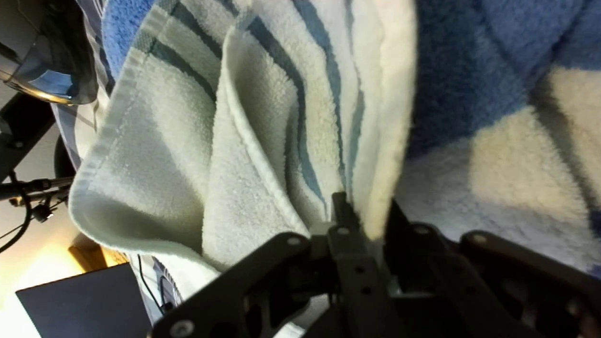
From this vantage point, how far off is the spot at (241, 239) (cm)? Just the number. 18.9
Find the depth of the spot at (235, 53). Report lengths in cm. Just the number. 15.9
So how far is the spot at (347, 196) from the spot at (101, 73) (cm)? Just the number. 48.4
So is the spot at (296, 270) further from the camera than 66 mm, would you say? yes
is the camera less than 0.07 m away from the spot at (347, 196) no
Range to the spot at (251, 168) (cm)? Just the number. 17.0
